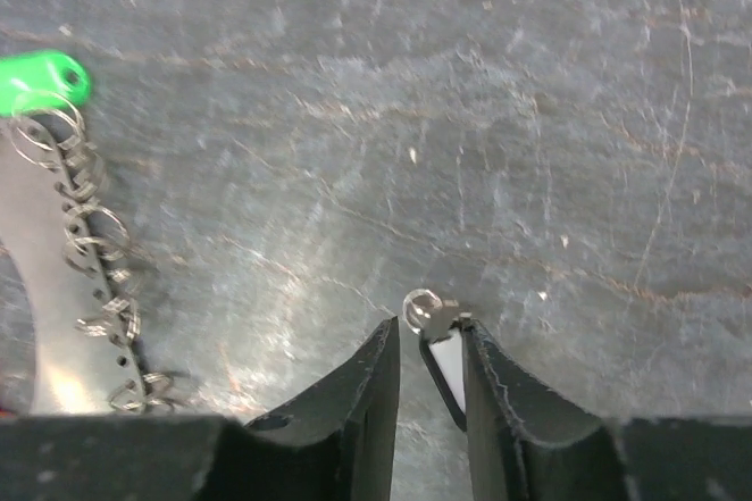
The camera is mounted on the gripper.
If the camera panned left, would the curved metal plate at pixel (5, 186)'s distance from the centre of the view grow?
=> No.
Suppose the robot wants the green key at pixel (28, 82) to leave its view as fast as possible. Should it rotate the camera right or left?
=> Right.
